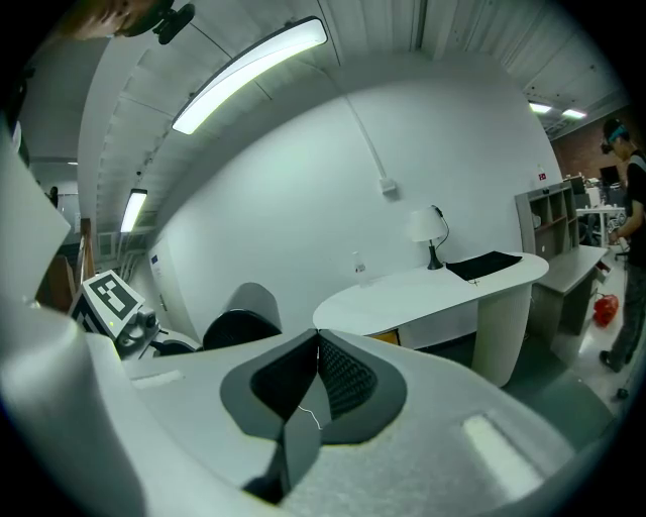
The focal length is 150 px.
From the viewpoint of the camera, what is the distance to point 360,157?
0.904 metres

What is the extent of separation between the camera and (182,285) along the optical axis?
5.978ft

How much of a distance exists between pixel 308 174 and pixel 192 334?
2.979 metres

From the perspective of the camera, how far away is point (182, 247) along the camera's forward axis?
5.504ft

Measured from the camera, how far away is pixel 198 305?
1734 millimetres

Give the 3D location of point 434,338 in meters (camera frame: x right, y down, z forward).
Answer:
(0.864, 0.622, 0.925)

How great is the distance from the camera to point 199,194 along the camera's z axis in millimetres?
1427

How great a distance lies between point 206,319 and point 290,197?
1.963m

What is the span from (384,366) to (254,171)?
1.477 meters

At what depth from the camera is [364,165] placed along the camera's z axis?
2.971 ft

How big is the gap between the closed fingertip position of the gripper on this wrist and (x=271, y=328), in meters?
0.035

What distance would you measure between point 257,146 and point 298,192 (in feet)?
2.052

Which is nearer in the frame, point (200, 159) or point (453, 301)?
point (453, 301)

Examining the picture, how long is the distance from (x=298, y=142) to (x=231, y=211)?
33.47 inches

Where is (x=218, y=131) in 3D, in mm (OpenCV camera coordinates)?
(-1090, -1335, 1167)

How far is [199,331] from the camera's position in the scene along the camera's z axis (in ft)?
6.125

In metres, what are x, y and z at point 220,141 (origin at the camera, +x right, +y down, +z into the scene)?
(-1.086, -1.248, 1.242)

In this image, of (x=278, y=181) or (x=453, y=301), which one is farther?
(x=278, y=181)

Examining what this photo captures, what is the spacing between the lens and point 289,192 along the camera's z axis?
1089mm

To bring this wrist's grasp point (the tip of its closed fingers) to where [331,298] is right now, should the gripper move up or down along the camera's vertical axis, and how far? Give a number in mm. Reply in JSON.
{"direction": "down", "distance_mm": 200}

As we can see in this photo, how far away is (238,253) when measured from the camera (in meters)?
1.325

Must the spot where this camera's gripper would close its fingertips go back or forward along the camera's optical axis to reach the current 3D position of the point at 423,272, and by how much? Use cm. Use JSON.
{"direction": "forward", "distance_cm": 69.5}

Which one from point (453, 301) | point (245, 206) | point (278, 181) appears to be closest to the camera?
point (453, 301)

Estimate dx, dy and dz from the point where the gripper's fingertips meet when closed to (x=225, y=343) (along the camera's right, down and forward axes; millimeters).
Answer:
(-73, 20, 0)

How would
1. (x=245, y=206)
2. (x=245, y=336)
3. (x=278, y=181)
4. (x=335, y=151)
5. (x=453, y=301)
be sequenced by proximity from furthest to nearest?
(x=245, y=206) > (x=278, y=181) > (x=335, y=151) > (x=453, y=301) > (x=245, y=336)

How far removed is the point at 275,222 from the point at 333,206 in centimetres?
47.8
